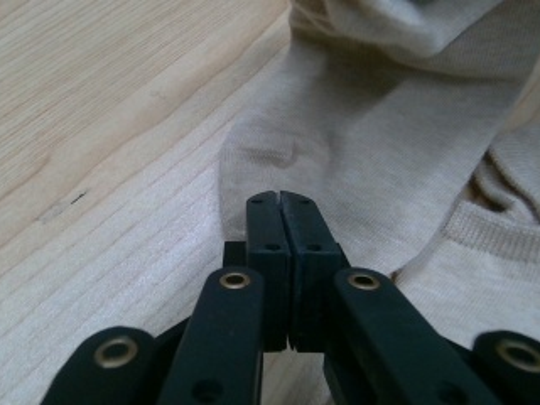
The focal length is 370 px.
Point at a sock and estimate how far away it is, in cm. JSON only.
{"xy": [367, 127], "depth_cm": 12.6}
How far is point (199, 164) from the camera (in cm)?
13.0
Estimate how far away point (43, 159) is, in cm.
13.1
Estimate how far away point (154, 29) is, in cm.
16.5
